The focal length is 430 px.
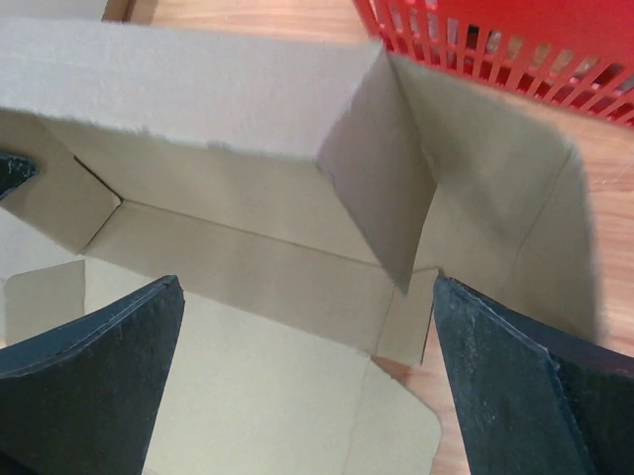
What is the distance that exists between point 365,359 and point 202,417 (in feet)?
0.44

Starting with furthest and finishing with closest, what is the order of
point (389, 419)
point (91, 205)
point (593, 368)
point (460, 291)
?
point (91, 205) > point (389, 419) > point (460, 291) > point (593, 368)

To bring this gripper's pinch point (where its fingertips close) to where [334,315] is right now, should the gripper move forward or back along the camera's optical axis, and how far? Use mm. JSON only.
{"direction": "forward", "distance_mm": 150}

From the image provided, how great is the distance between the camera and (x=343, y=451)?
0.955ft

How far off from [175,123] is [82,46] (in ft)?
0.24

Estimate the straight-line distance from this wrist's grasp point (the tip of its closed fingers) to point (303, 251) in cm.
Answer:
16.3

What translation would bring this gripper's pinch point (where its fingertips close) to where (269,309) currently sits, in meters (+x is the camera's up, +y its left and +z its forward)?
(-0.035, 0.025, 0.160)

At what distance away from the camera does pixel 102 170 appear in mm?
320

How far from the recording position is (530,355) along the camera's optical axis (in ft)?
0.27

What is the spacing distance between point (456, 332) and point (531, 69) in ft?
0.89

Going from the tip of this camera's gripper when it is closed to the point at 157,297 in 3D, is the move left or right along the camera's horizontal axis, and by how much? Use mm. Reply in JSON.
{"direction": "left", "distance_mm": 38}

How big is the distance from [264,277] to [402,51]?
23.2cm

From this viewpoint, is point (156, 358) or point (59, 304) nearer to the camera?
point (156, 358)

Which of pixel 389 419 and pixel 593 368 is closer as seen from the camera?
pixel 593 368

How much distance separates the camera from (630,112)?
31.9cm

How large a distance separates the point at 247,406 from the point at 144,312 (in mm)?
223

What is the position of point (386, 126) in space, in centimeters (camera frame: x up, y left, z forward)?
(4.0, -2.5, 15.4)

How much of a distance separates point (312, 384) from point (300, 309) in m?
0.05

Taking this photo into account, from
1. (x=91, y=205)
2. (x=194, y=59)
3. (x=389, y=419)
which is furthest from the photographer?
(x=91, y=205)

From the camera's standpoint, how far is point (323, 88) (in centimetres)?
13.1

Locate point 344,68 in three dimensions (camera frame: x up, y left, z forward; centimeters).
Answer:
(5.4, -0.9, 13.5)

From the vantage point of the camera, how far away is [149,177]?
0.975 feet

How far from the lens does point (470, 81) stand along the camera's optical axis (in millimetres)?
386

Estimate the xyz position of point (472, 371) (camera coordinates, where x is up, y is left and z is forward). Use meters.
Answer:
(-0.036, -0.041, 0.113)

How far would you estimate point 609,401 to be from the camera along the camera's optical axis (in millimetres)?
62

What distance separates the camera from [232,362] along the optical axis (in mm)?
315

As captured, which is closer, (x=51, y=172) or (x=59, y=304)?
(x=51, y=172)
